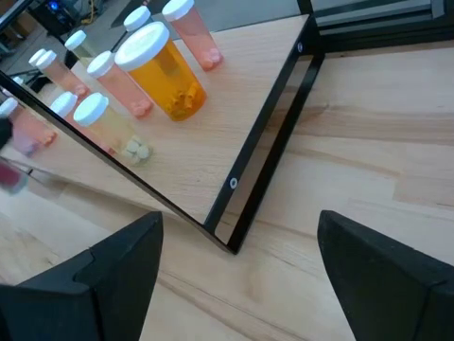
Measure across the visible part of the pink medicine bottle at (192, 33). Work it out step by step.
Physical span ≈ 2.0 cm
Edge pixels: (182, 39), (206, 27)
Span in the image = √((206 - 182)² + (39 - 27)²) = 27 px
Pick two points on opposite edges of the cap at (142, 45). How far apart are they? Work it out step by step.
Physical span ≈ 3.8 cm
Edge pixels: (119, 65), (165, 27)
Span in the image = √((165 - 119)² + (65 - 27)²) = 60 px
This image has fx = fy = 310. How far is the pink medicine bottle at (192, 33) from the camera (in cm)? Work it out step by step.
Depth = focal length · physical span / span in the image = 310 · 2.0 / 27 = 23.0 cm
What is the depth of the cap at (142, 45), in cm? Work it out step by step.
Depth = focal length · physical span / span in the image = 310 · 3.8 / 60 = 19.6 cm
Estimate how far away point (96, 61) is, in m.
0.24
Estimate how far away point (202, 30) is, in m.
0.23
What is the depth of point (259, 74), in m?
0.22
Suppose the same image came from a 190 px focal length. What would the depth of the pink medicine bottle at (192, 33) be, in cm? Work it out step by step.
Depth = focal length · physical span / span in the image = 190 · 2.0 / 27 = 14.1 cm
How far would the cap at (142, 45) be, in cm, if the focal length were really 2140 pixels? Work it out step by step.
Depth = focal length · physical span / span in the image = 2140 · 3.8 / 60 = 135.5 cm
